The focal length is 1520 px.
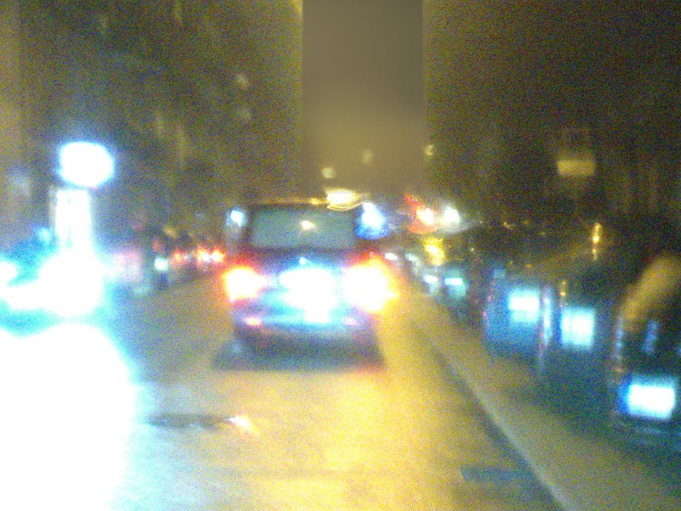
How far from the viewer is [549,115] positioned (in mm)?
34009

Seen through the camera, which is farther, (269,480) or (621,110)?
(621,110)

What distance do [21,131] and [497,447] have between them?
28.5 m

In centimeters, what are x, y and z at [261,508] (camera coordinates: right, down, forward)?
(-46, 145, 880)

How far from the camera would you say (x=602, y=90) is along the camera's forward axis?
111 feet

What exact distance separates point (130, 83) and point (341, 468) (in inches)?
1904

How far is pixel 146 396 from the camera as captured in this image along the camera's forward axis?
1463 centimetres

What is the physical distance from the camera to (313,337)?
62.1 ft

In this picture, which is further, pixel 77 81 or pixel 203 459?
pixel 77 81

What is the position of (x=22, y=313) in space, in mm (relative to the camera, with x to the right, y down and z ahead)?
(-5330, 962, 25395)

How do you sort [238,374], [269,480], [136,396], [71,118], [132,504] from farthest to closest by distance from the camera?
[71,118], [238,374], [136,396], [269,480], [132,504]

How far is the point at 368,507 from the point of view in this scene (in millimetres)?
9018

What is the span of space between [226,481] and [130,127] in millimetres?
46787

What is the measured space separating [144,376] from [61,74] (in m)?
28.1

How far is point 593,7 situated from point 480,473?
2524 cm

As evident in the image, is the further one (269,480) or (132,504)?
(269,480)

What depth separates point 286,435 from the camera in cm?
1173

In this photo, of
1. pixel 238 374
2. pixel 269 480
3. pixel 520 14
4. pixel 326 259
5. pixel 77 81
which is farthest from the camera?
pixel 77 81

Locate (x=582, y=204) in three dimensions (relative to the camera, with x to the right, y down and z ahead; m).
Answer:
(5.43, -1.13, 34.09)

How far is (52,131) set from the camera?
36.9 meters

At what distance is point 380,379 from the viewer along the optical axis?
1620cm

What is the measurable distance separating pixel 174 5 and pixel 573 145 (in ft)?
111

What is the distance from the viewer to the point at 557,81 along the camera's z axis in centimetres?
3394
